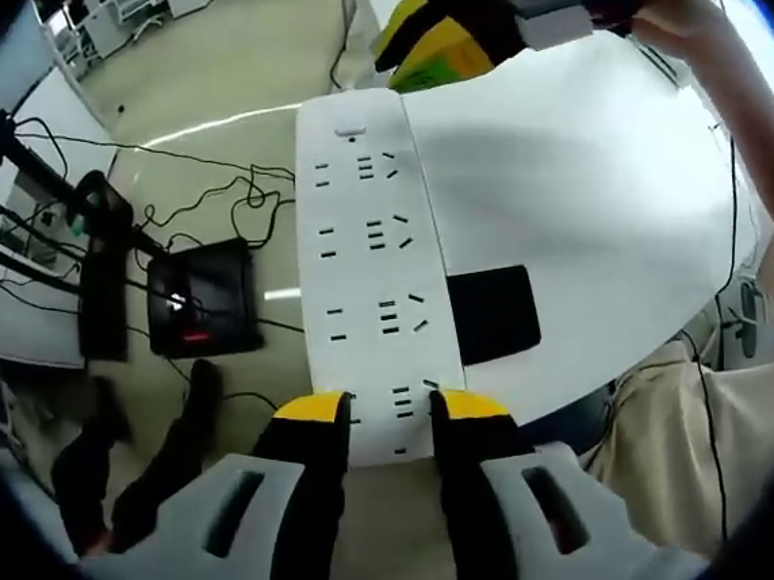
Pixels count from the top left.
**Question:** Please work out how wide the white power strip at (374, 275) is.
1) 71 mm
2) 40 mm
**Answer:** 1

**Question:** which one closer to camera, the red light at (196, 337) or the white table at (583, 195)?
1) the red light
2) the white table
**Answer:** 2

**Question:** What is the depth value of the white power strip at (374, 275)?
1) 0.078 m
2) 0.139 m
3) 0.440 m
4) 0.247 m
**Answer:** 2

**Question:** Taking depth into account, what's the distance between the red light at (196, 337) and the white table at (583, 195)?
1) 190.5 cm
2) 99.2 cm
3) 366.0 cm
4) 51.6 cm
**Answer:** 2

